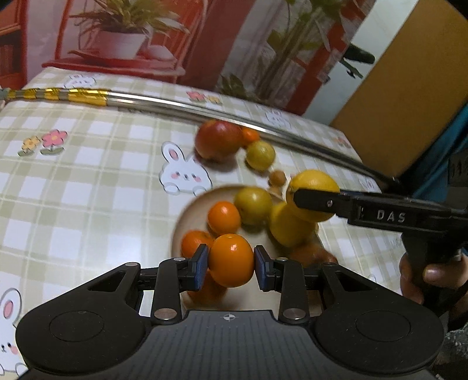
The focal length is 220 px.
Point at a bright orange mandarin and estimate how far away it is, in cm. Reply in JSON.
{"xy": [223, 215], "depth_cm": 22.8}
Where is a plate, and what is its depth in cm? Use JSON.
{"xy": [246, 297], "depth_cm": 21.4}
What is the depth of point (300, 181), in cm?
20.5
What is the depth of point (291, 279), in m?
0.084
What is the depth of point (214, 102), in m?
0.442
